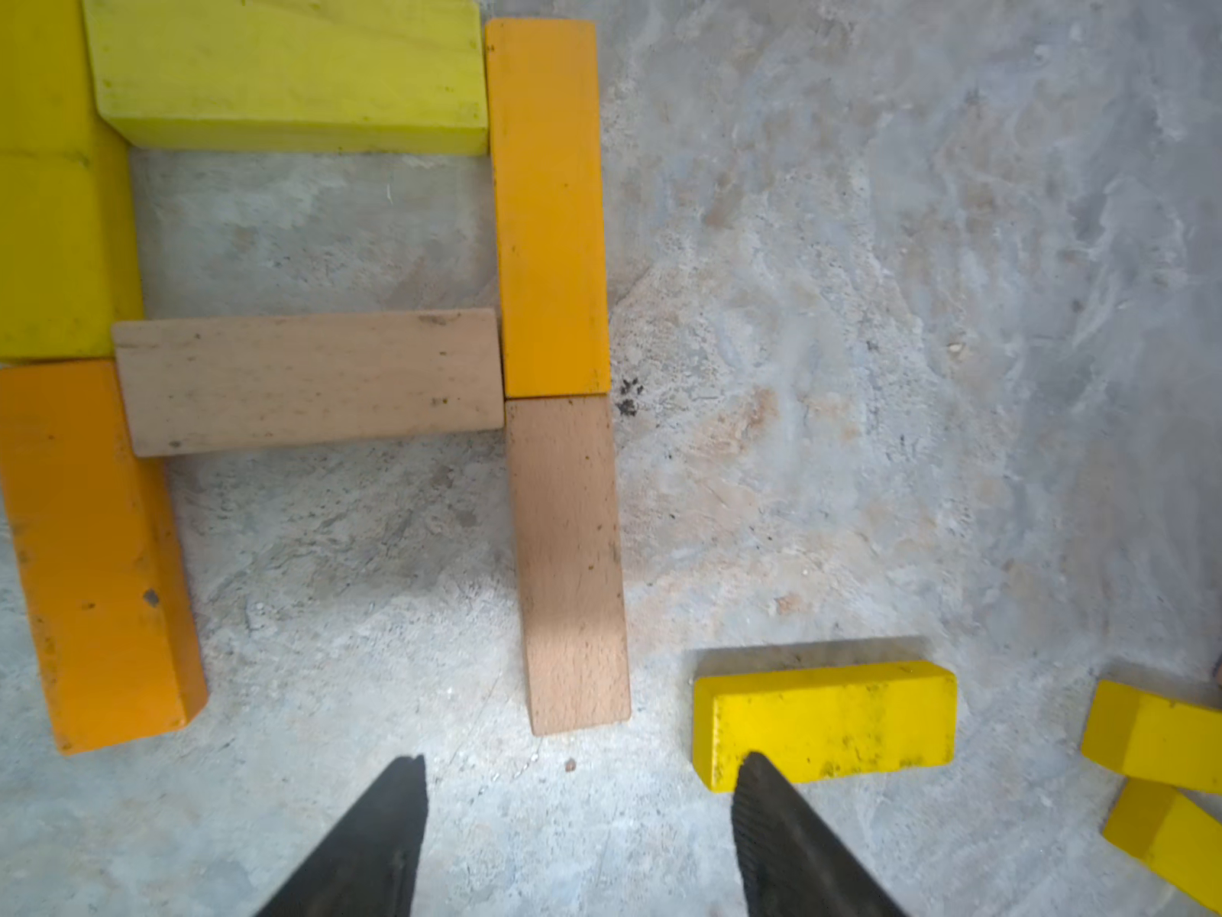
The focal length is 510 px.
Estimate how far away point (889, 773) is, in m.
0.186
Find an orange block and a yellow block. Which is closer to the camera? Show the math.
Orange block: at (89, 510), depth ≈ 12.2 cm
Yellow block: at (848, 720), depth ≈ 16.5 cm
Depths: 12.2 < 16.5
Closer: orange block
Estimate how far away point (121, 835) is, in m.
0.138
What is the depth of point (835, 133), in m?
0.166
